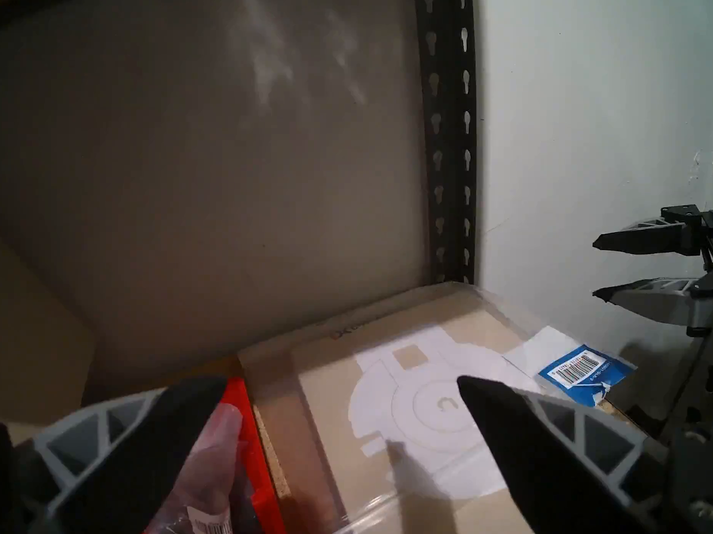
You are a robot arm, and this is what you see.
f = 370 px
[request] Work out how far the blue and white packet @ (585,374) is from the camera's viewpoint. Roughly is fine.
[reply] 24 centimeters.
